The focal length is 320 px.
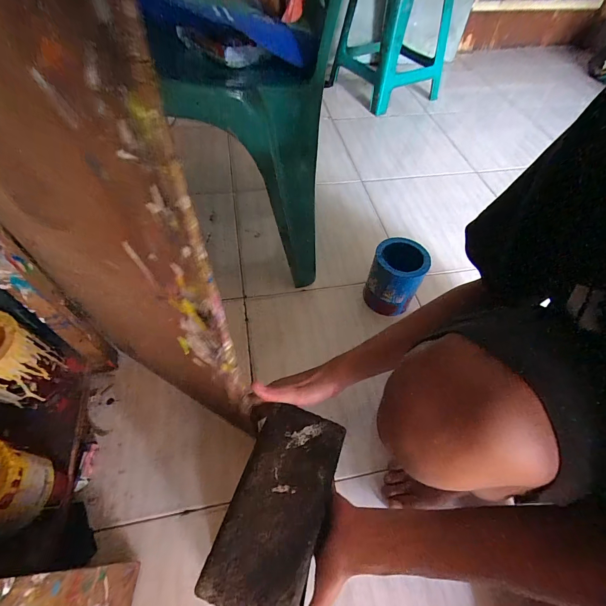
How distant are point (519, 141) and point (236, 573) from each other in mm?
2196

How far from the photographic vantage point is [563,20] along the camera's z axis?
1.451 meters

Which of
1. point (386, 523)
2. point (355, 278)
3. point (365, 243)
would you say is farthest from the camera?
point (365, 243)

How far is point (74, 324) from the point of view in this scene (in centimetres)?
50.3

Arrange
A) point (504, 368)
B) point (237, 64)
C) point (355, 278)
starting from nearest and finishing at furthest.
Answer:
point (504, 368) → point (237, 64) → point (355, 278)

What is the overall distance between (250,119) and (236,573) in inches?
22.78

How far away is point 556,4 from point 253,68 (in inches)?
72.11

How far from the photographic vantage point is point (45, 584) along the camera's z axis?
0.277 meters

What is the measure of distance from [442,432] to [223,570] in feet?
0.941

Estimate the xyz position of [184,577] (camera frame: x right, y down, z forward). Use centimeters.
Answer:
(-17.1, 39.6, 46.6)

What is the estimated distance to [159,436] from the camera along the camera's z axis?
56.2cm

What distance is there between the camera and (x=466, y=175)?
1.008m

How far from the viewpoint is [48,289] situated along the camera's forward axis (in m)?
0.450

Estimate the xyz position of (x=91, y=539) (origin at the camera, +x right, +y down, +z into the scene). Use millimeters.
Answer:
(-309, 346, 472)

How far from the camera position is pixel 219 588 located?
31.6cm

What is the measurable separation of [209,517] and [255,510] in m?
0.199

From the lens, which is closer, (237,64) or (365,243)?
(237,64)

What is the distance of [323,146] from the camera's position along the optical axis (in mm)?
1219

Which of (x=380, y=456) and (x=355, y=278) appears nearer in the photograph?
(x=380, y=456)

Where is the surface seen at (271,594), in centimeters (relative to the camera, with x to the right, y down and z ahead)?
(-3.1, 28.6, 31.7)

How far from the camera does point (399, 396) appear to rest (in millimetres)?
216

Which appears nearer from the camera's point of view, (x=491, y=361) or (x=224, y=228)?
(x=491, y=361)

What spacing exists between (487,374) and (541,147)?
6.985 feet
